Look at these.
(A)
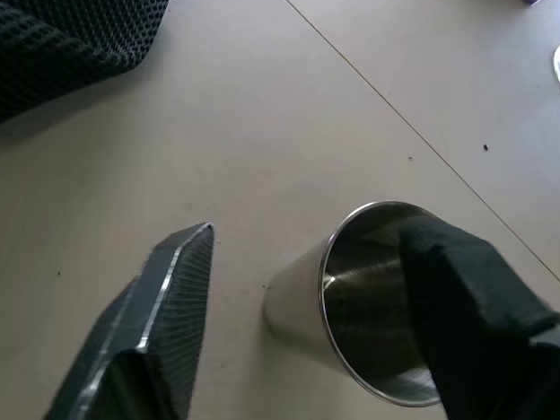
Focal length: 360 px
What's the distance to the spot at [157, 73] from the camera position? 7.4 inches.
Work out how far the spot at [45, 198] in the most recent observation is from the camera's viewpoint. 5.9 inches.
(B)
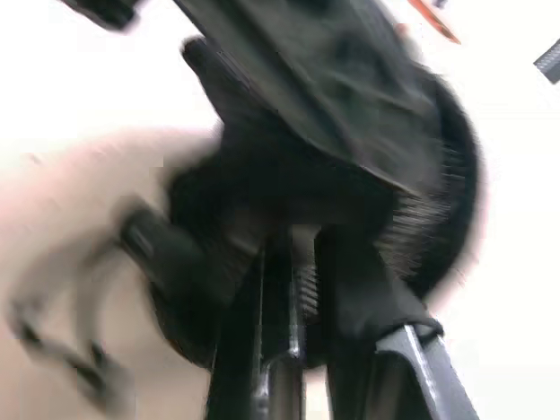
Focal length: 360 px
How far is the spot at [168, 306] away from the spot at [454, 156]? 3.3 inches.
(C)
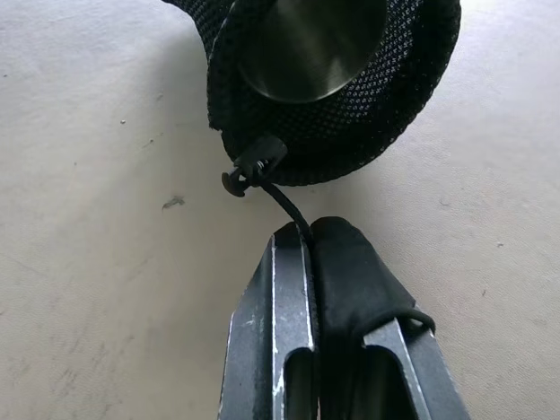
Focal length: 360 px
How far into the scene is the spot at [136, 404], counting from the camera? 3.9 inches.
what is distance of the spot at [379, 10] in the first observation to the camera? 10.5 inches.
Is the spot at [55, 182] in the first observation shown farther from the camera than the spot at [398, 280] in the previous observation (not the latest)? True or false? True.
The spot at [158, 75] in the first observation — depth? 7.4 inches.
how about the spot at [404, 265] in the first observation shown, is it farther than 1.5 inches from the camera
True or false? True.
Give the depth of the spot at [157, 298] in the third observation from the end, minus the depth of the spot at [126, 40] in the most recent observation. -4.0 inches.
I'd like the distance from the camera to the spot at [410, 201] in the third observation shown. 5.2 inches.
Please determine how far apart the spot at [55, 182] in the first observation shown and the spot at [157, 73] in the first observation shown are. 3.1 inches.
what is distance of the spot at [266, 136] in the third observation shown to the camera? 4.1 inches.
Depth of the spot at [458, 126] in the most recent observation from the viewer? 5.7 inches.
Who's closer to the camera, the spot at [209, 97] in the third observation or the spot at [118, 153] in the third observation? The spot at [209, 97] in the third observation.
